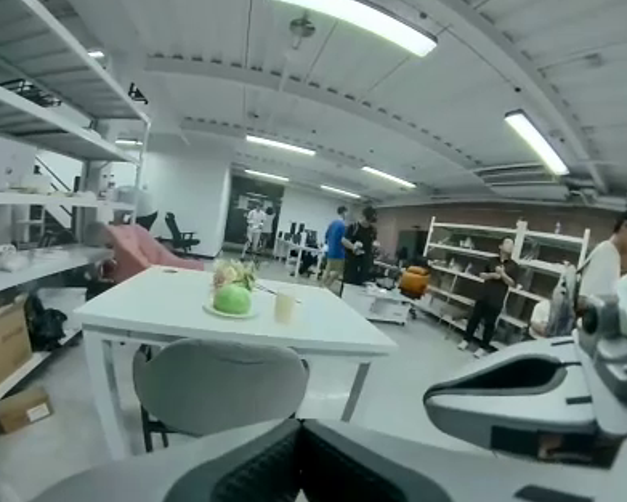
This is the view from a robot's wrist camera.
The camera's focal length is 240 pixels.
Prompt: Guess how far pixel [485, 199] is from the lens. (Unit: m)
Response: about 4.086 m

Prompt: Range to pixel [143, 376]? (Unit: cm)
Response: about 39.4 cm

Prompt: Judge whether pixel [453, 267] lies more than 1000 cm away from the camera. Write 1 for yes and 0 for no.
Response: 0

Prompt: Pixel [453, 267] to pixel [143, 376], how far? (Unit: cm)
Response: about 480.6 cm

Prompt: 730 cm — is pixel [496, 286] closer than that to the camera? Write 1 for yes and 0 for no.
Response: 1

